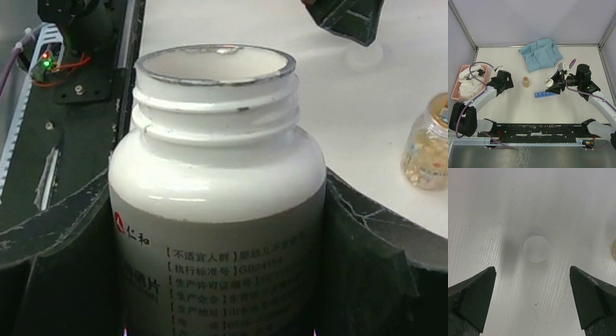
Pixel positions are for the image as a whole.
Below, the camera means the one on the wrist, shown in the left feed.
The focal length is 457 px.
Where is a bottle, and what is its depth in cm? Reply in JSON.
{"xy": [217, 179], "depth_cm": 8.7}
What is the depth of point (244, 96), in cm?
8.6
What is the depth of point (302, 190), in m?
0.093
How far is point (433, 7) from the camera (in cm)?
53.6
